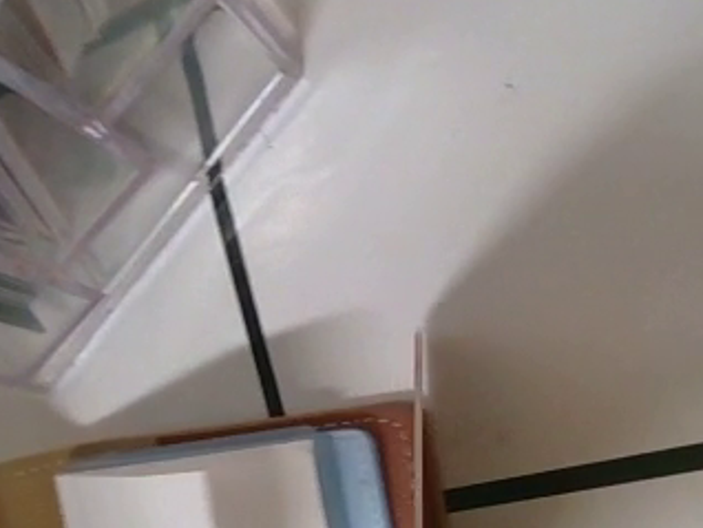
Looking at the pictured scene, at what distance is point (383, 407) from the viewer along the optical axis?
14.8 centimetres

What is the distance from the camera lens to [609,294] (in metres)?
0.13

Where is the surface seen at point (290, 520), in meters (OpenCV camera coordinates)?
(-0.009, 0.039, 0.130)

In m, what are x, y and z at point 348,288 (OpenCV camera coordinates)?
(0.000, 0.004, 0.152)

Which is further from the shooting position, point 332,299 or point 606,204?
point 332,299

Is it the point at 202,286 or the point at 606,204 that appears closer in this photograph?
the point at 606,204

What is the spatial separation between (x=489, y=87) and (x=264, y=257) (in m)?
0.05

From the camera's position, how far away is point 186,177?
0.17 meters

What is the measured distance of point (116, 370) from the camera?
18.1 cm

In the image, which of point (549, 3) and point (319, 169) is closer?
point (549, 3)

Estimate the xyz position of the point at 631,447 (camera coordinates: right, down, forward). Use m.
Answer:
(0.042, 0.028, 0.128)

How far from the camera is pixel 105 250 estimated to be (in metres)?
0.17

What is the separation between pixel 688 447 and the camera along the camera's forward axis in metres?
0.12

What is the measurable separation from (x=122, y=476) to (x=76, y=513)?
0.01 meters

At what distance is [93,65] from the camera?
0.13 metres

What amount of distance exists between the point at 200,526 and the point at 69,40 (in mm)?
71

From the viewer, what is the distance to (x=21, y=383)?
189mm

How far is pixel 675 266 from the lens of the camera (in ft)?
0.41

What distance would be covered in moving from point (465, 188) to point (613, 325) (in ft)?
0.10

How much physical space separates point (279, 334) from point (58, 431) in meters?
0.06

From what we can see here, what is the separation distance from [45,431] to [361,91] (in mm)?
105
